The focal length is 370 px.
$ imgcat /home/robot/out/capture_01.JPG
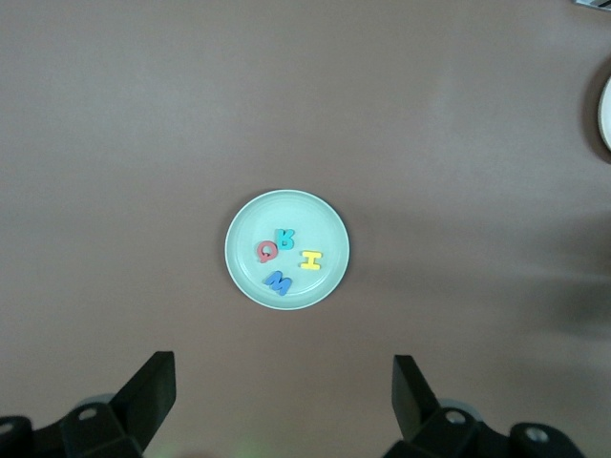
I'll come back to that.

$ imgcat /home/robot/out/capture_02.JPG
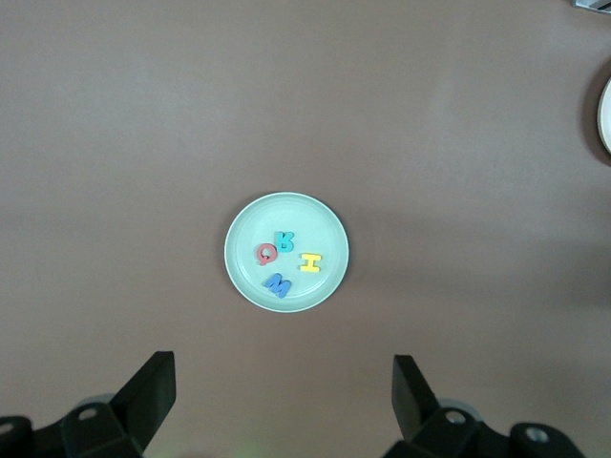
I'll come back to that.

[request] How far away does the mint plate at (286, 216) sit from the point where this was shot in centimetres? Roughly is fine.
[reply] 61
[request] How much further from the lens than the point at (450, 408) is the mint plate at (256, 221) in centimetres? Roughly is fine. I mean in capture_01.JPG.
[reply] 50
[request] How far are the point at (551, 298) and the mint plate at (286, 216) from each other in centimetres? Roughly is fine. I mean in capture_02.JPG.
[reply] 51
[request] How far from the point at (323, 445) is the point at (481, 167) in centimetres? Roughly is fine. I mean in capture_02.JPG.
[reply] 58
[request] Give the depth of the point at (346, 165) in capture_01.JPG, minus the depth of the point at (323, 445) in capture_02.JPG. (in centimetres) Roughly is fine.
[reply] -10
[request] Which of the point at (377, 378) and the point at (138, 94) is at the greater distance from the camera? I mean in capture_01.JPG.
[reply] point at (377, 378)
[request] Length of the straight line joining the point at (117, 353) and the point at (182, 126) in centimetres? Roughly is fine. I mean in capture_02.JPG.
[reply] 41
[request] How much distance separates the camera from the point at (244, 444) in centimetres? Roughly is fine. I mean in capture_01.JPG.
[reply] 69
